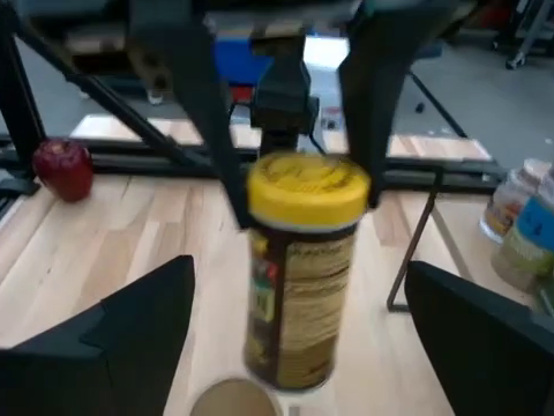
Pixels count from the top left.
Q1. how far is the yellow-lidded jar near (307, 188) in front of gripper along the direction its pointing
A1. about 36 millimeters

